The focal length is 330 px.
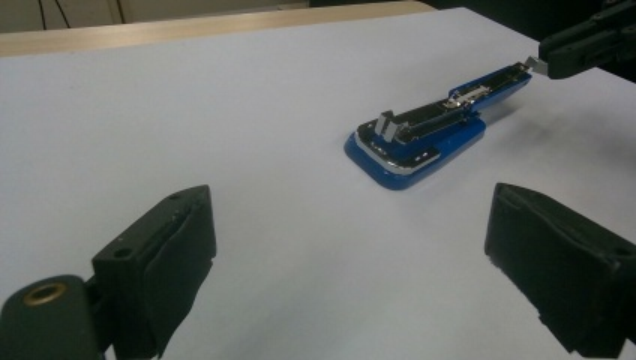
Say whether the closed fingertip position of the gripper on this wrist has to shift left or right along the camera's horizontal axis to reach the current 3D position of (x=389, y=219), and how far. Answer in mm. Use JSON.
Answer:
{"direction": "right", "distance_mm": 35}

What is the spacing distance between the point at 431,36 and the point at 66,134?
432 mm

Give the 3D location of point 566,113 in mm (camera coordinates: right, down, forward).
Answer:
(271, -73, 352)

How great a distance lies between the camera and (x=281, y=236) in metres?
0.183

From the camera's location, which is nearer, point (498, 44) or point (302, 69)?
point (302, 69)

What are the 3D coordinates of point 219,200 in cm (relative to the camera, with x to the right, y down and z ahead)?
(-5.8, 1.2, 19.3)

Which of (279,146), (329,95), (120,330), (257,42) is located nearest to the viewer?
(120,330)

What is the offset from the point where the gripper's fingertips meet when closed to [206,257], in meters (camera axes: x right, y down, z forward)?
(-0.040, 0.013, -0.025)

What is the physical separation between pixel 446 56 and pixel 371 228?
309 mm

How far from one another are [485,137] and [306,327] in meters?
0.235

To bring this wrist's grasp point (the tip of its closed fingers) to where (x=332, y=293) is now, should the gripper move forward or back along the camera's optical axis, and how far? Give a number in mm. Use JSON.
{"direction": "forward", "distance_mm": 51}

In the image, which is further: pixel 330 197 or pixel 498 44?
pixel 498 44

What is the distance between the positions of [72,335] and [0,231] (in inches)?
6.20

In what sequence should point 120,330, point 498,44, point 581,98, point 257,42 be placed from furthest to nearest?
point 498,44
point 581,98
point 257,42
point 120,330

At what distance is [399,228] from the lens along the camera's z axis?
201 millimetres

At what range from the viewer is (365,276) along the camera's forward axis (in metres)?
0.174

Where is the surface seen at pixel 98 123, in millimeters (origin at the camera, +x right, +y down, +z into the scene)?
(-150, -39, 221)

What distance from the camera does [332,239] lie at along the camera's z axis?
0.187 m

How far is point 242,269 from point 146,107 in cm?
15.4

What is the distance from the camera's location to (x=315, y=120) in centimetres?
26.5

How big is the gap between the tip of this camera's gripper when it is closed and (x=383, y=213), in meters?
0.099

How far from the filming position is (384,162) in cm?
21.9

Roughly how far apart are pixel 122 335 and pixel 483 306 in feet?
0.563

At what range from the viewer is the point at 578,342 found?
63 millimetres

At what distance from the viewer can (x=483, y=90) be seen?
0.922ft

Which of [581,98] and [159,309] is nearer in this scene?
[159,309]

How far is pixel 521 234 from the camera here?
0.071m
